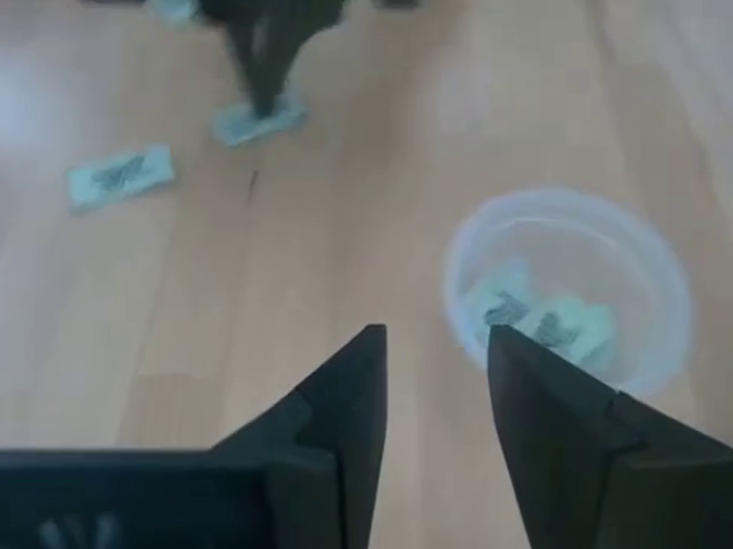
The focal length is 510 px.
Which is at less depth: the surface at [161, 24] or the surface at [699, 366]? The surface at [699, 366].
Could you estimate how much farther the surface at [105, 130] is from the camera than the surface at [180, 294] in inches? About 2.6 in.
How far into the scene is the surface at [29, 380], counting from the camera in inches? About 10.0 in.
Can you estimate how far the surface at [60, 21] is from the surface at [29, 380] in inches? About 11.9 in.
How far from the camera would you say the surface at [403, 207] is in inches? About 12.2 in.
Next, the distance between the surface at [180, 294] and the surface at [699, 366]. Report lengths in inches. About 10.8 in.
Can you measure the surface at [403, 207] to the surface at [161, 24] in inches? About 10.1 in.
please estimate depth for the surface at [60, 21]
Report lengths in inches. About 16.1 in.
